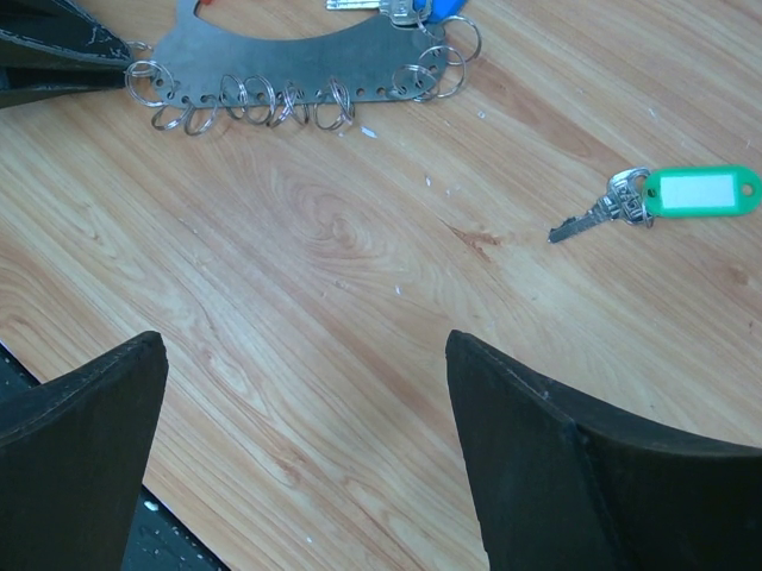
Lateral offset, tool tip to the green-tagged key at (699, 190), in millimetres?
Answer: 177 millimeters to the right, more or less.
how far forward along the gripper's pointing direction is the green-tagged key at (699, 190) relative to the finger tips
[millimetres]
Answer: It's 91 millimeters.
